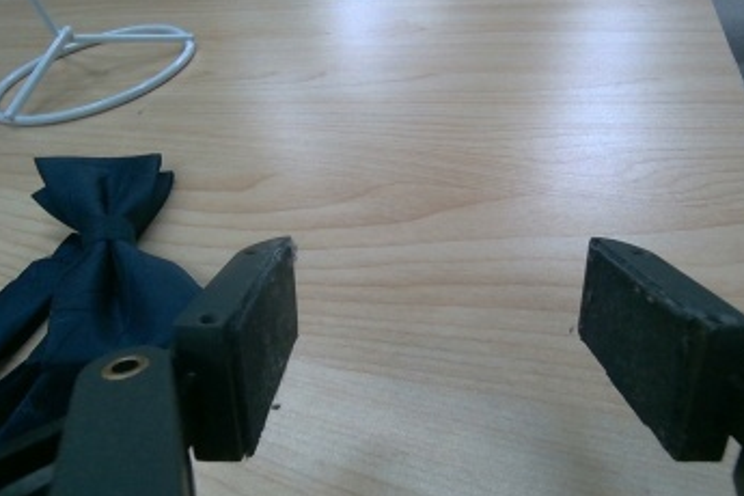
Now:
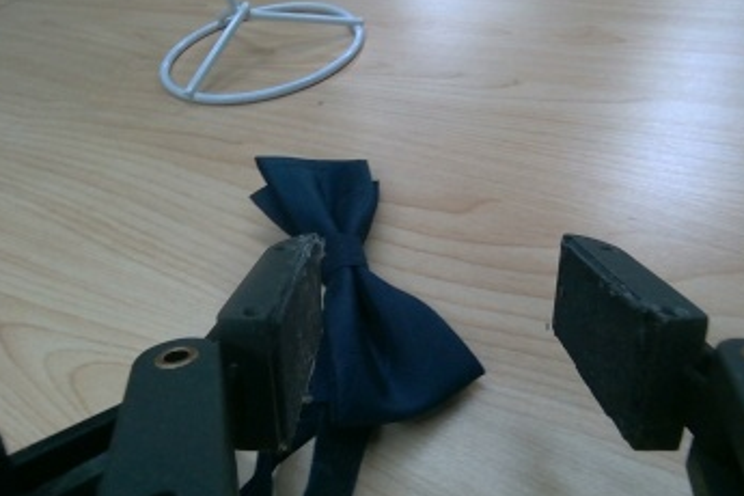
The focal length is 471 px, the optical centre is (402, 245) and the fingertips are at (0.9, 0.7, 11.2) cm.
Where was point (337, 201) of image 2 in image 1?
[121, 191]
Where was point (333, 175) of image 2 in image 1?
[120, 170]
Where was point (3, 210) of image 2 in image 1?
out of view
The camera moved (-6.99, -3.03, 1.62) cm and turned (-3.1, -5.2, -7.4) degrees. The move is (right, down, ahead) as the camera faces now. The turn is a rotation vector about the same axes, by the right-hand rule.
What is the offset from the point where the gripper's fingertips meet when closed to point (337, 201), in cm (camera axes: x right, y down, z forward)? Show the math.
Match in image 1: (121, 191)
Lens distortion: small
With the camera's turn undone = (121, 191) rotated by (3.1, 5.2, 7.4) degrees = (184, 136)
Disparity in x = 184 − 337 = -153 px
Pixels from centre = 184 − 402 = -218 px
Depth = (focal length × move right − pixels from centre × move ahead) ÷ disparity = (471 × (-6.99) − (-218) × 1.62) ÷ (-153) = (-3292.29 − (-353.16)) ÷ (-153) = -2939.13 ÷ (-153) = 19.2 cm
Right of the camera = (x − centre x) × depth ÷ focal length = (337 − 402) × 19.2 ÷ 471 = -2.6 cm
Down from the camera = (y − centre y) × depth ÷ focal length = (201 − 245) × 19.2 ÷ 471 = -1.8 cm
From the fingertips = (right, down, depth) − fingertips = (-2.6, -1.8, 19.2) − (0.9, 0.7, 11.2) = (-3.5, -2.5, 8.0) cm
Would closing now pinch that exact spot? no
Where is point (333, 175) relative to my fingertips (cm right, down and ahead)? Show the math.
Match in image 1: (120, 170)
Lens distortion: small
With the camera's turn undone = (120, 170) rotated by (3.1, 5.2, 7.4) degrees = (185, 116)
Disparity in x = 185 − 333 = -148 px
Pixels from centre = 185 − 402 = -217 px
Depth = (focal length × move right − pixels from centre × move ahead) ÷ disparity = (471 × (-6.99) − (-217) × 1.62) ÷ (-148) = (-3292.29 − (-351.54)) ÷ (-148) = -2940.75 ÷ (-148) = 19.9 cm
Right of the camera = (x − centre x) × depth ÷ focal length = (333 − 402) × 19.9 ÷ 471 = -2.9 cm
Down from the camera = (y − centre y) × depth ÷ focal length = (175 − 245) × 19.9 ÷ 471 = -3.0 cm
From the fingertips = (right, down, depth) − fingertips = (-2.9, -3.0, 19.9) − (0.9, 0.7, 11.2) = (-3.8, -3.7, 8.7) cm
Would closing now pinch that exact spot? no
